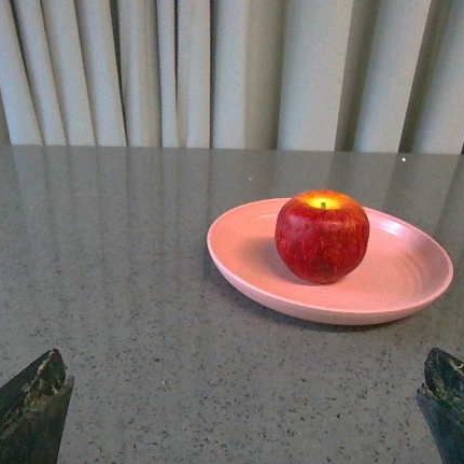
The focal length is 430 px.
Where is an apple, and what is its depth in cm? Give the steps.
Position in the image: (322, 225)
Edges: (275, 236), (368, 236)
Size in pixels = 368 - 275 = 93 px
Actual size: about 6.9 cm
Distance from the camera = focal length * actual size / size in pixels = 430 * 6.9 / 93 = 31.9 cm
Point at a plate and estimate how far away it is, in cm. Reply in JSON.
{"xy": [404, 273], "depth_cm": 35.4}
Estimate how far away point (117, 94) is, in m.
0.687
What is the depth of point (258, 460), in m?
0.210
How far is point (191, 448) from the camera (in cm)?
21.5
